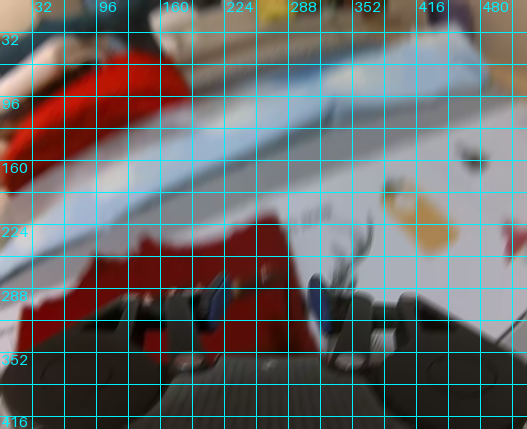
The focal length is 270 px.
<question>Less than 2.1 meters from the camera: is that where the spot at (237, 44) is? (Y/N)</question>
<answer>Y</answer>
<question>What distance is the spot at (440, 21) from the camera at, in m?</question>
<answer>0.71 meters</answer>
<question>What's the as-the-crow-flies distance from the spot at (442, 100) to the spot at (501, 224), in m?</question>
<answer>0.37 meters</answer>
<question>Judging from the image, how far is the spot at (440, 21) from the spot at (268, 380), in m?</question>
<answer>1.26 meters</answer>
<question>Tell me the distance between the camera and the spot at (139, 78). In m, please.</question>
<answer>0.53 meters</answer>
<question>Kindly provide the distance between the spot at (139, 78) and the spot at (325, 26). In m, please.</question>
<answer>0.82 meters</answer>
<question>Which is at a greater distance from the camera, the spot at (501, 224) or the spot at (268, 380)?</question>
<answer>the spot at (501, 224)</answer>
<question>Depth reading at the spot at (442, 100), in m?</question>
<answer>0.48 meters</answer>
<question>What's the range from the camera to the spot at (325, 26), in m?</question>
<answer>0.93 meters</answer>
